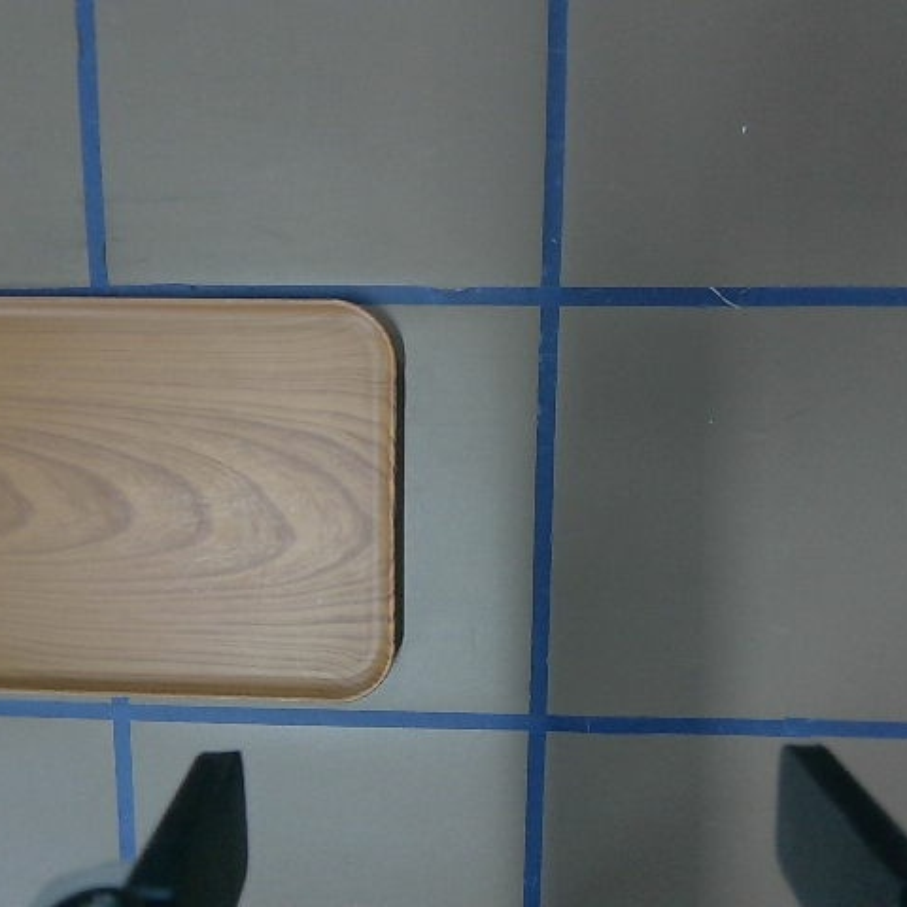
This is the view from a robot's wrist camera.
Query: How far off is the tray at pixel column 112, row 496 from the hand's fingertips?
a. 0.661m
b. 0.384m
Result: b.
